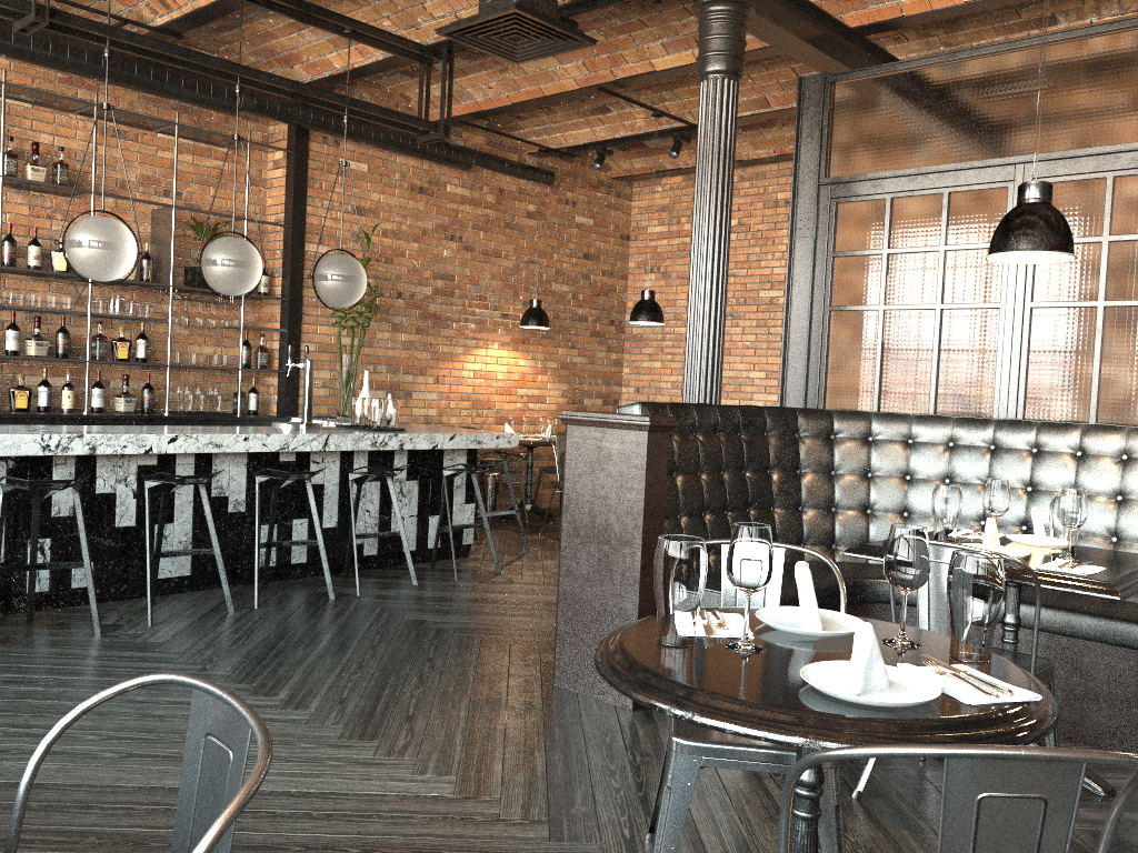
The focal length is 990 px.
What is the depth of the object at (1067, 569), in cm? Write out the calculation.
Opposite edges: (1041, 564), (1103, 571)
Physical size ≈ 19.8 cm
Apparent size = √((1103 − 1041)² + (571 − 564)²) = 62 px
Distance = focal length × physical size / apparent size = 990 × 19.8 / 62 = 316.2 cm
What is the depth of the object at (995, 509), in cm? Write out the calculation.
Opposite edges: (993, 477), (993, 548)
Physical size ≈ 25.2 cm
Apparent size = 548 − 477 = 71 px
Distance = focal length × physical size / apparent size = 990 × 25.2 / 71 = 351.4 cm
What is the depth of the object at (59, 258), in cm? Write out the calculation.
Opposite edges: (57, 241), (64, 273)
Physical size ≈ 22.0 cm
Apparent size = √((64 − 57)² + (273 − 241)²) = 33 px
Distance = focal length × physical size / apparent size = 990 × 22.0 / 33 = 660.0 cm
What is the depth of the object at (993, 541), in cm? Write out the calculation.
Opposite edges: (985, 521), (1027, 557)
Physical size ≈ 18.6 cm
Apparent size = √((1027 − 985)² + (557 − 521)²) = 55 px
Distance = focal length × physical size / apparent size = 990 × 18.6 / 55 = 334.8 cm
